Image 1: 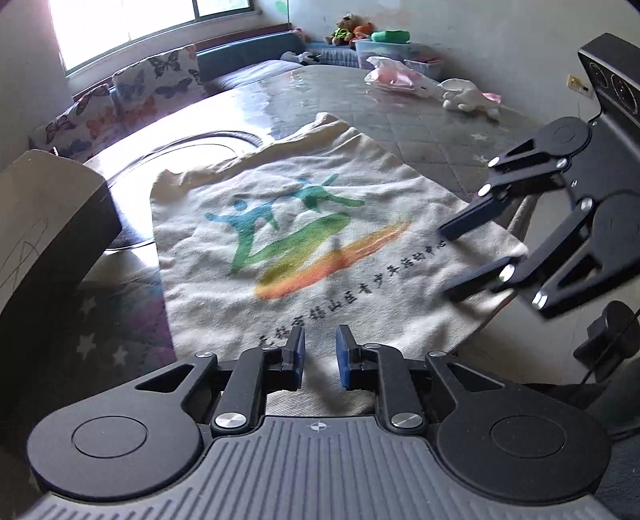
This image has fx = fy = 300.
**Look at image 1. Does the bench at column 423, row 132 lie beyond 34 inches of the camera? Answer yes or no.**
No

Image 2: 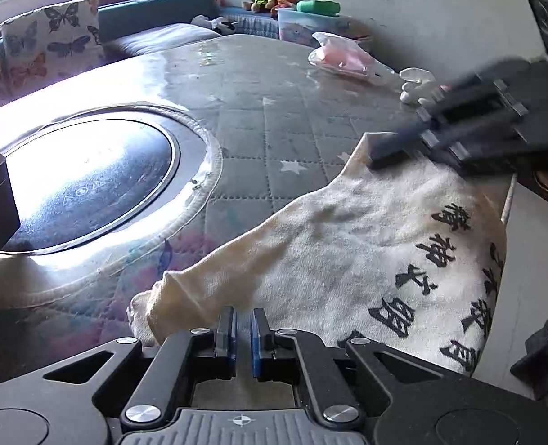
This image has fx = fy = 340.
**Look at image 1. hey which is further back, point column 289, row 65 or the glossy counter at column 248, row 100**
point column 289, row 65

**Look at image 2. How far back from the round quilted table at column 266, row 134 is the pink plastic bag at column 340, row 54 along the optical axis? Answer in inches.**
7.0

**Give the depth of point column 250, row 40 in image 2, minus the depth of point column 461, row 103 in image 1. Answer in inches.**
12.0

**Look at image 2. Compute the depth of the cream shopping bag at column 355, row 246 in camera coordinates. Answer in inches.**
8.2

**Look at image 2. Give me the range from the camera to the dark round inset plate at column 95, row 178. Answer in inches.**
10.8

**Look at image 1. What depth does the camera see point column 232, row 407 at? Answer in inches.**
2.6

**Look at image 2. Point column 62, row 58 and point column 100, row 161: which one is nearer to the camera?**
point column 100, row 161

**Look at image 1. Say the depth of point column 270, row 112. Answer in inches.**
18.2

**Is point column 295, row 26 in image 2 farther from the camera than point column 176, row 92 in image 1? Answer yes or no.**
Yes

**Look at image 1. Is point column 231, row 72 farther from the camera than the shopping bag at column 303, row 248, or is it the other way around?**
point column 231, row 72

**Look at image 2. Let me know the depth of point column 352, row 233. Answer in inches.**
8.4

